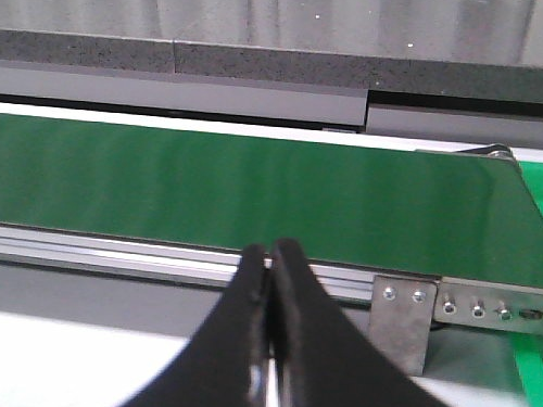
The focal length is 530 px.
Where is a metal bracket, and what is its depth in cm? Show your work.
Location: (403, 301)
Opposite edges: (369, 321), (429, 328)
Span in the image = √((429 − 369)² + (328 − 321)²) = 60 px
Actual span ≈ 3.3 cm
Distance from the camera = focal length × actual span / span in the image = 530 × 3.3 / 60 = 29.1 cm
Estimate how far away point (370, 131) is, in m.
0.623
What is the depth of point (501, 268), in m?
0.297
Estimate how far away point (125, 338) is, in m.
0.338
